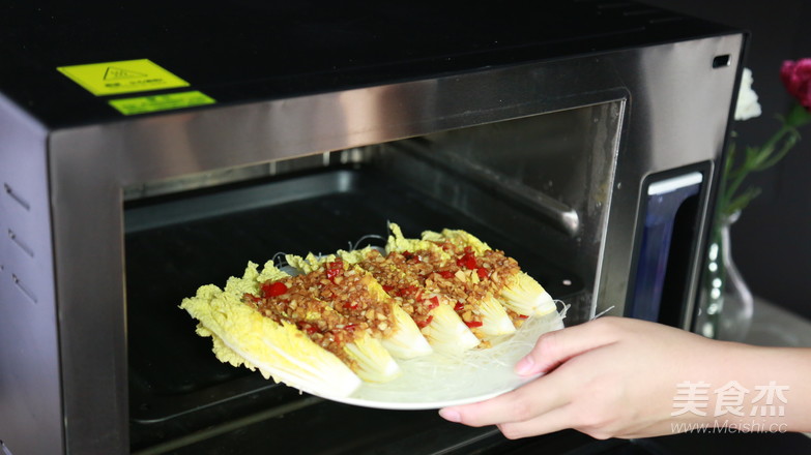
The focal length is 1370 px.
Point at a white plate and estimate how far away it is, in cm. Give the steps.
Location: (456, 374)
Endpoints: (319, 395), (561, 327)
Span in the image = √((561 − 319)² + (395 − 327)²) = 251 px
Actual span ≈ 16.3 cm
Distance from the camera = focal length × actual span ÷ span in the image = 1370 × 16.3 ÷ 251 = 89.0 cm
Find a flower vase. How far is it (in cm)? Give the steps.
Location: (724, 290)
Endpoints: (722, 218), (726, 339)
Span in the image = √((726 − 722)² + (339 − 218)²) = 121 px
Actual span ≈ 12.9 cm
Distance from the camera = focal length × actual span ÷ span in the image = 1370 × 12.9 ÷ 121 = 146.1 cm
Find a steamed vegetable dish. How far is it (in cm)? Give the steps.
Location: (367, 310)
Endpoints: (199, 332), (538, 285)
Span in the image = √((538 − 199)² + (332 − 285)²) = 342 px
Actual span ≈ 23.1 cm
Distance from the camera = focal length × actual span ÷ span in the image = 1370 × 23.1 ÷ 342 = 92.5 cm
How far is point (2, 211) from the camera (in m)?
0.797
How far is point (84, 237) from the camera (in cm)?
75.2
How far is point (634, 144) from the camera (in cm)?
98.1
